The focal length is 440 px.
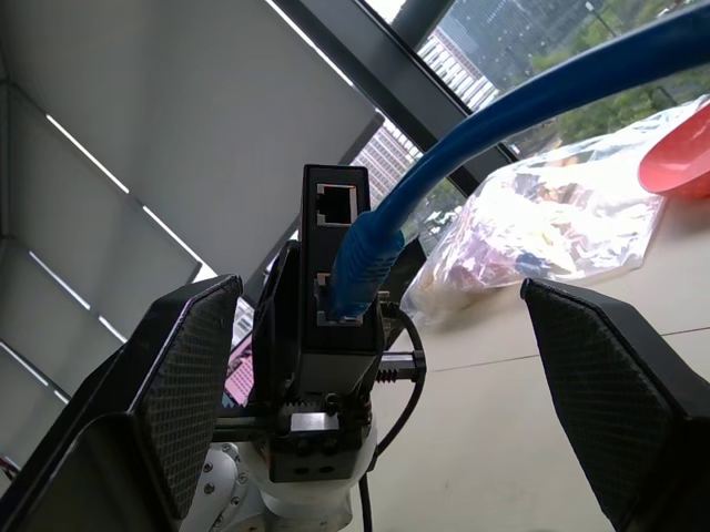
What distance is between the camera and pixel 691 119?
0.41 meters

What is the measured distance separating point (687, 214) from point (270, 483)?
0.40 meters

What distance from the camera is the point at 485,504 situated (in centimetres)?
29.9

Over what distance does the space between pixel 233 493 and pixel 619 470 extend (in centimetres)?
21.4

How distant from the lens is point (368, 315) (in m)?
0.12

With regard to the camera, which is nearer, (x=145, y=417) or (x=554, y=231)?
(x=145, y=417)

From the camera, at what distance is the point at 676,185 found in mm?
381

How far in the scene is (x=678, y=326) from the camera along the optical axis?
0.29 metres

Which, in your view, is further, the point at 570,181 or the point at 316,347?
the point at 570,181

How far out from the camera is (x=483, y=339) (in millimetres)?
495

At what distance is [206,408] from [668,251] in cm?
40.5

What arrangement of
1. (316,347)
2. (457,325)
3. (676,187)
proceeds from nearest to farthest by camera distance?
(316,347)
(676,187)
(457,325)

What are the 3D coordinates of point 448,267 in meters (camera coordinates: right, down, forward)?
(0.138, 0.003, 0.606)

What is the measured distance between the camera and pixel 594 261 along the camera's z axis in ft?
1.39

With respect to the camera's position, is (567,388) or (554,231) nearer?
(567,388)

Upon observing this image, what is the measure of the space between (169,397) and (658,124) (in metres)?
0.55

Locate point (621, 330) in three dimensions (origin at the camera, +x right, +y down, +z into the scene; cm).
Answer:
(4.4, 1.1, 7.0)

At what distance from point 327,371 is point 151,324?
0.06 m

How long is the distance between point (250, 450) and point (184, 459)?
0.16 m

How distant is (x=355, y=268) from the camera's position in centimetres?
9.2

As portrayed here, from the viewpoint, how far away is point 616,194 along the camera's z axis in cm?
45.3

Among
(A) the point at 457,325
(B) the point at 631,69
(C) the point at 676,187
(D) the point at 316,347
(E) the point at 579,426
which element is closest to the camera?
(B) the point at 631,69

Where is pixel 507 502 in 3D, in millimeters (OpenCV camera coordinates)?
(104, 156, 284)
